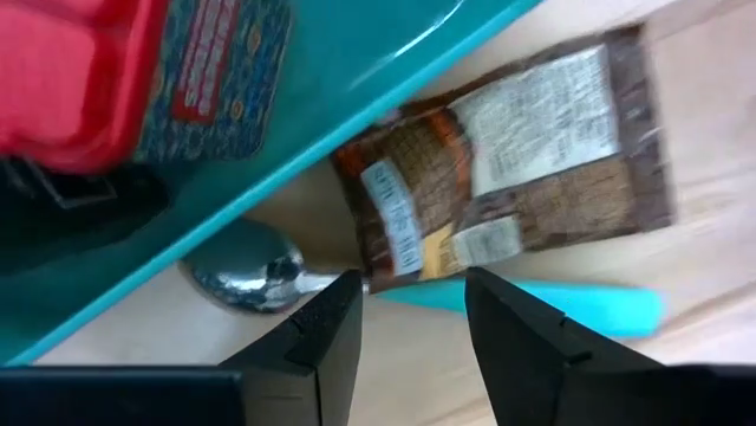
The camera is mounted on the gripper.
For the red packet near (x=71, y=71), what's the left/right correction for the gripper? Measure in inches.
left: 2 inches
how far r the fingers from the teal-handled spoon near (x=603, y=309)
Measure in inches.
3 inches
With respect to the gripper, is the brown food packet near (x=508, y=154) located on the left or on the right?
right
